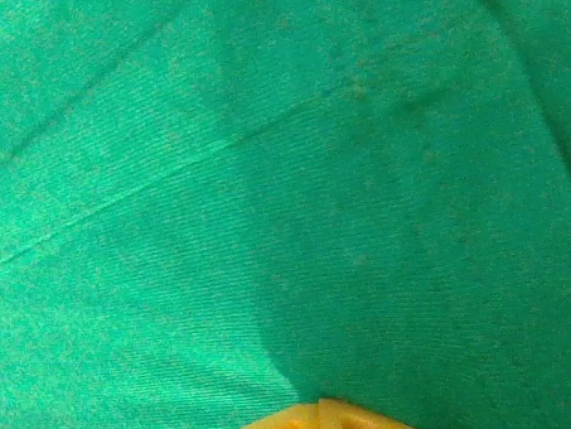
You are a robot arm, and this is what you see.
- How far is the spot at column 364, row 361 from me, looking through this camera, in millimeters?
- approx. 86 millimeters
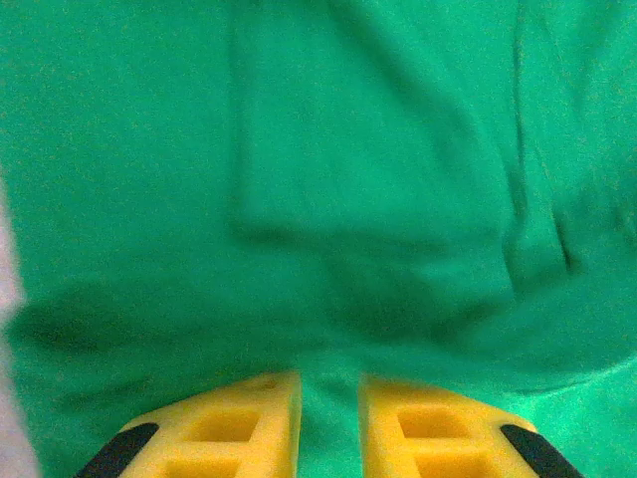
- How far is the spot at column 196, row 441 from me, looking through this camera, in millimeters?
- approx. 64 millimeters
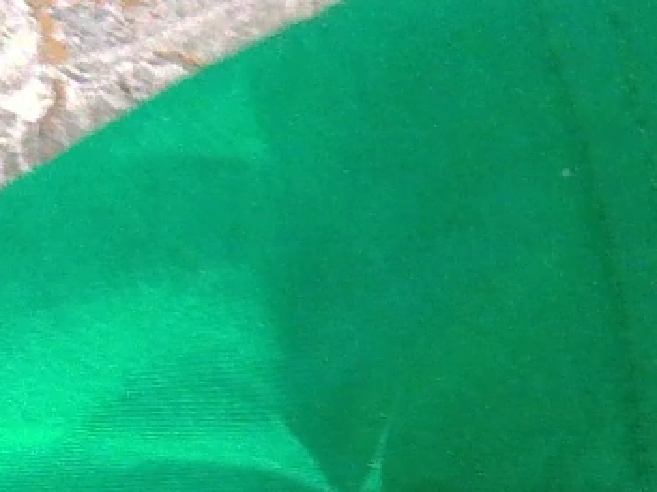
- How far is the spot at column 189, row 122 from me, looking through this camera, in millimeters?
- approx. 103 millimeters
